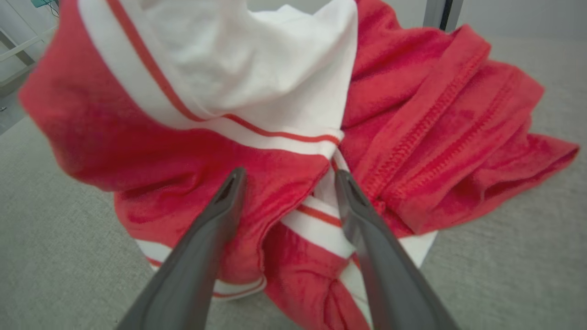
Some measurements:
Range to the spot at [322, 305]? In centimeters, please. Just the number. 8.0
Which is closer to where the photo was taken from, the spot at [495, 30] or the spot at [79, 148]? spot at [79, 148]
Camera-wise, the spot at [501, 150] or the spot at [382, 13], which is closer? spot at [501, 150]
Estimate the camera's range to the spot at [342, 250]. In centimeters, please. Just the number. 8.6
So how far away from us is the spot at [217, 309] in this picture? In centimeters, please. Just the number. 10.0
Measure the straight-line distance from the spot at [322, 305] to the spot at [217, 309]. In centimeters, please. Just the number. 5.1
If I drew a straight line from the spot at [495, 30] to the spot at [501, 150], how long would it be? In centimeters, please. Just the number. 49.6
